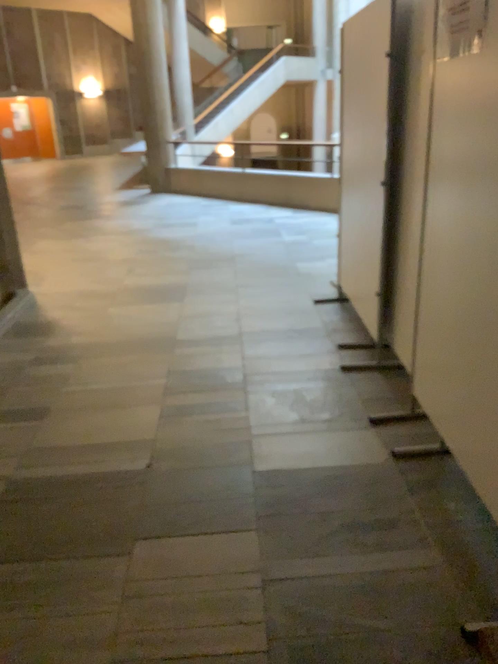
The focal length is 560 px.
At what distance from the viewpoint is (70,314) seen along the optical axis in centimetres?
438

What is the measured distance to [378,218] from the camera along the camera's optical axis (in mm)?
3018

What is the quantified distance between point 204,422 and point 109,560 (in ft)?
3.10

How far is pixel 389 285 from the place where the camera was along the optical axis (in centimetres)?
310

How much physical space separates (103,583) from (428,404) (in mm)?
1477

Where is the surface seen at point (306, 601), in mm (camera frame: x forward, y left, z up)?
(1753, -175, -851)

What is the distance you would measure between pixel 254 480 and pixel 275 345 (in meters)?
1.42

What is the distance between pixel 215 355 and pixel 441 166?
1882mm

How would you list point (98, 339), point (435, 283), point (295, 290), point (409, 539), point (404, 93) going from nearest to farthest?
point (409, 539) → point (435, 283) → point (404, 93) → point (98, 339) → point (295, 290)

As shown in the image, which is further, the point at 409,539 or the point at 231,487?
the point at 231,487

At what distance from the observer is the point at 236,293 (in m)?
4.67

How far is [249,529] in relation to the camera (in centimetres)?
207

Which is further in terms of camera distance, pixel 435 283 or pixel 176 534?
pixel 435 283

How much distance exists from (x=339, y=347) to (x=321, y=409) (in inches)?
31.3

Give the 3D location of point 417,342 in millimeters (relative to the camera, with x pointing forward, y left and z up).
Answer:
(2525, -756, -56)

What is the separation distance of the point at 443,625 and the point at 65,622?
1.15 m

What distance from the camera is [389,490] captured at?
224 centimetres

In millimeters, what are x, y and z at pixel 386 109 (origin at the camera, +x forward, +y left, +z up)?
(2811, -685, 1110)

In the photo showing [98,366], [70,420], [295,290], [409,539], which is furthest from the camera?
[295,290]

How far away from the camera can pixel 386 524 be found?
2.06 m

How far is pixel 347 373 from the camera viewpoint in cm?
321

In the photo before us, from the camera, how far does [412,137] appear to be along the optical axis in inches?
99.6

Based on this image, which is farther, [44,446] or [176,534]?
[44,446]
